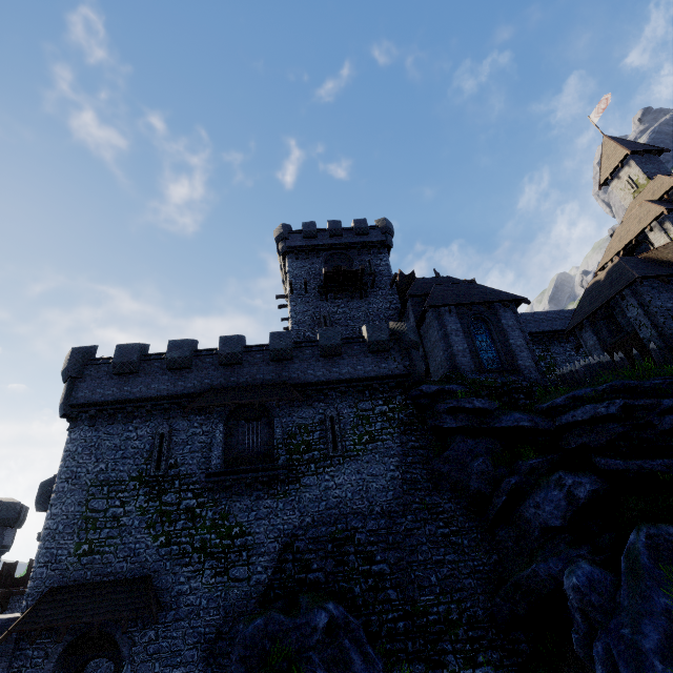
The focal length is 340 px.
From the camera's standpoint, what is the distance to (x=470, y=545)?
51.9 feet

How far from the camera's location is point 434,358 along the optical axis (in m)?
22.9

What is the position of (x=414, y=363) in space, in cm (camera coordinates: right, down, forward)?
(473, 162, 2031)

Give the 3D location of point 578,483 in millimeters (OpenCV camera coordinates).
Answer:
(10056, 6086, 13961)

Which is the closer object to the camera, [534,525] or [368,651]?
[368,651]

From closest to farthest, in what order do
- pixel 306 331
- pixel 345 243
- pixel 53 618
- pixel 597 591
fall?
pixel 597 591
pixel 53 618
pixel 306 331
pixel 345 243

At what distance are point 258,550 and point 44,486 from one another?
56.6 feet

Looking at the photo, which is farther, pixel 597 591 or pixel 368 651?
pixel 368 651

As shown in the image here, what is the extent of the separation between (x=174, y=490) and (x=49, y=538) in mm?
5757

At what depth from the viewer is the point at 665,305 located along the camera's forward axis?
19891 mm

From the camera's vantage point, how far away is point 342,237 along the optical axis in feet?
108

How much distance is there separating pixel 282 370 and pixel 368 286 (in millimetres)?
13492

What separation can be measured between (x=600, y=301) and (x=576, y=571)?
62.3ft

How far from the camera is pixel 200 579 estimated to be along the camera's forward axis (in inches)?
609

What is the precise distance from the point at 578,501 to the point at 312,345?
1476cm

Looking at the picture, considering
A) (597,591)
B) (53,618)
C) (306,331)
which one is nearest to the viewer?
(597,591)

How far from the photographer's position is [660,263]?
22.1 meters

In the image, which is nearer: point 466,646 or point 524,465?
point 466,646

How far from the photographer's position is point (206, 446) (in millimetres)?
18266

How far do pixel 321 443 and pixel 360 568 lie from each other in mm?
5991

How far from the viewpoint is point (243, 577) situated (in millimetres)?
15547

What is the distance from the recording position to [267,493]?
17.2 meters

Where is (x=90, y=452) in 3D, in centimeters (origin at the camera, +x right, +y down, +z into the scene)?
(-1309, 619, 1794)
